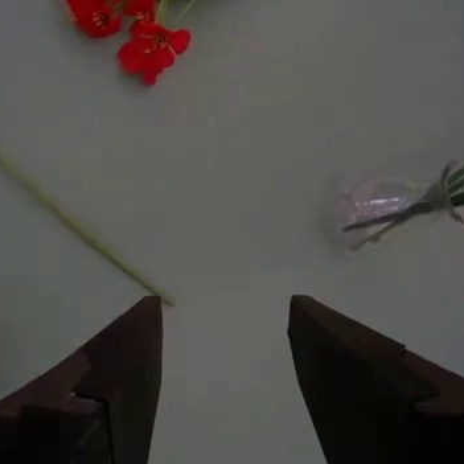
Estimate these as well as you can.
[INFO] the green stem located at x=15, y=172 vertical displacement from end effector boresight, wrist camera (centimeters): up: 0.6
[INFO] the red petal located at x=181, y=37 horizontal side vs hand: left
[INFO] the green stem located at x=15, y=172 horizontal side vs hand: left
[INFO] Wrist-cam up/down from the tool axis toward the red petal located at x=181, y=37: up
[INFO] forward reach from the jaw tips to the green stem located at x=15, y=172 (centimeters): 16.2
